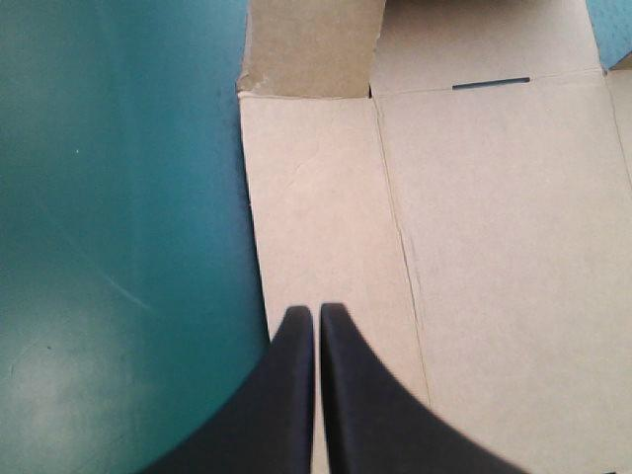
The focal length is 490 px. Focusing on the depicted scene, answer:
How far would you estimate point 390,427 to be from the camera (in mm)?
68

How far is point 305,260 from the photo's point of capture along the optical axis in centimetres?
32.0

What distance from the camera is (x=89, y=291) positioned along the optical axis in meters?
0.302

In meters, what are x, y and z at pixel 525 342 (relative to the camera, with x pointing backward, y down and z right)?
(-0.330, 0.087, 0.143)

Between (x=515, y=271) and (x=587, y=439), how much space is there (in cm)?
11.8

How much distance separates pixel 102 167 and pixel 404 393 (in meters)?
0.287

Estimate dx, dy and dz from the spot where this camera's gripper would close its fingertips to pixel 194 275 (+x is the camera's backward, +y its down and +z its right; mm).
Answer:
(-191, 8, -77)

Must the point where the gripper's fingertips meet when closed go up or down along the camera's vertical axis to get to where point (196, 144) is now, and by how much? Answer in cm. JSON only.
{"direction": "up", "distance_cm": 7.7}

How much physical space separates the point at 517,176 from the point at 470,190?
37 millimetres

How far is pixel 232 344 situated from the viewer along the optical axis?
12.07 inches

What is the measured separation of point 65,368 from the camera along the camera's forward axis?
29.3 cm

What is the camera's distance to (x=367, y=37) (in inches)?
12.63

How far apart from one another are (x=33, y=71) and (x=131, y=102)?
0.065 meters

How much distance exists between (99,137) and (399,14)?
0.227 m

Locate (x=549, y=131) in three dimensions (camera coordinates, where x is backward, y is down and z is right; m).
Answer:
(-0.357, -0.059, 0.172)

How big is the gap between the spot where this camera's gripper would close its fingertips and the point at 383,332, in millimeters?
209

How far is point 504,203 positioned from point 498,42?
0.121 metres

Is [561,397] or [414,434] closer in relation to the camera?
[414,434]

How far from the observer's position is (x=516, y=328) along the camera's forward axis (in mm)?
331

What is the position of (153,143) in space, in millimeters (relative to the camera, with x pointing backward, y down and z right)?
(-323, -46, -104)

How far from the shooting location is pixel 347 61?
12.91 inches

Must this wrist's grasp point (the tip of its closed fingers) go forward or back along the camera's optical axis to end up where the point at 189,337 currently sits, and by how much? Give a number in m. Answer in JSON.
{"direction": "forward", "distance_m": 0.184}

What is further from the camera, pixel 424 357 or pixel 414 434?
pixel 424 357

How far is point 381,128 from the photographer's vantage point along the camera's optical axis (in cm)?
34.3

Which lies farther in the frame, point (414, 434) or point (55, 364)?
point (55, 364)
